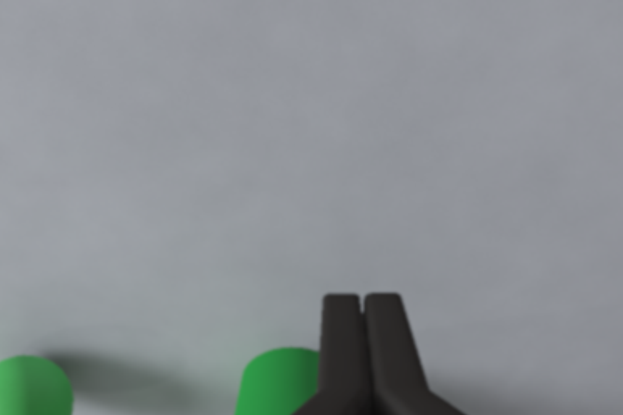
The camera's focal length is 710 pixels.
Say whether the ball is left of the gripper. Format: JSON

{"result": true}

how far is the ball in front of gripper along the direction its pointing
(Unit: centimetres) Format: JSON

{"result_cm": 7.4}

Suppose you drive the end effector forward by 20 cm. Would you still come up short of point 326,113? Format: JSON

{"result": false}

